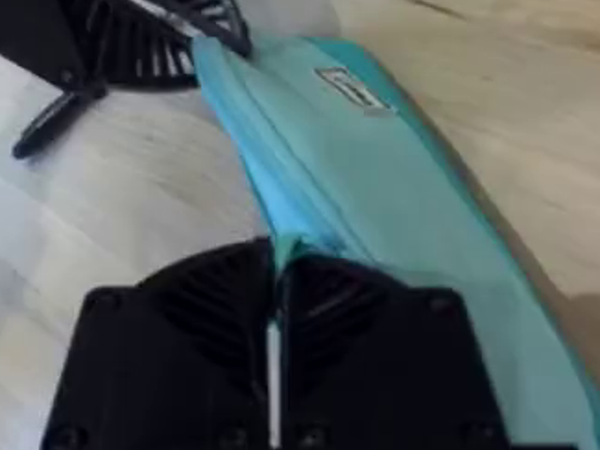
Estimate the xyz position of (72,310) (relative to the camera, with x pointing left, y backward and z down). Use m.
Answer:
(0.133, -0.391, 0.050)

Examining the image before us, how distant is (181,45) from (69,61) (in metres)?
0.04

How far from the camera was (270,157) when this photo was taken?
223mm

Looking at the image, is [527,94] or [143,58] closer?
[143,58]

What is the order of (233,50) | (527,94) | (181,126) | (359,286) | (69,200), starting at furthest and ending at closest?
(69,200) > (181,126) > (527,94) > (233,50) > (359,286)

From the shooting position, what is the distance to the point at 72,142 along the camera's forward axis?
0.40 metres

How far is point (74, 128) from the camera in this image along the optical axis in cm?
40.4

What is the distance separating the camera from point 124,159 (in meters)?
0.38

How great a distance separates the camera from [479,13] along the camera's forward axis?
0.30 m

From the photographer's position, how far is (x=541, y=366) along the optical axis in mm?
232

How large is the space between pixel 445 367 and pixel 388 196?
0.370 ft

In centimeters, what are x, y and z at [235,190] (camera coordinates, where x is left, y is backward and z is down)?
(3.3, -34.7, -1.8)

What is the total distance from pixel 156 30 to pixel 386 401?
7.22 inches

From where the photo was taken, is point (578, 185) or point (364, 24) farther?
point (364, 24)

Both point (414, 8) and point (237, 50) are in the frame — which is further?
point (414, 8)

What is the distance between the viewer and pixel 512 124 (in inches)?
11.29

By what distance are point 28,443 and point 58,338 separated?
0.07m

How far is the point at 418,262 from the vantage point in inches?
8.97

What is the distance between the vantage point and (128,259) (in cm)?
37.5

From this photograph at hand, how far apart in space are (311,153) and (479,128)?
10.0 centimetres

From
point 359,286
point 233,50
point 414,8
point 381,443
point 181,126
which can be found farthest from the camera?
point 181,126

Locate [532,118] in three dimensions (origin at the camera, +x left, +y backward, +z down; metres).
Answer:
(-0.096, -0.283, -0.044)
